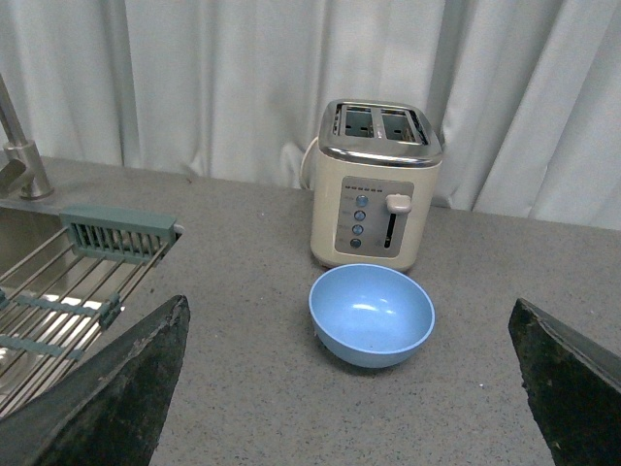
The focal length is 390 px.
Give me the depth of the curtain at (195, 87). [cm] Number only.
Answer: 71.3
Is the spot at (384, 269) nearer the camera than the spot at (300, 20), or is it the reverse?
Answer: spot at (384, 269)
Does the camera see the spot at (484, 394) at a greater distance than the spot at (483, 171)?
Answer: No
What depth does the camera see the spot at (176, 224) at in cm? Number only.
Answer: 63.9
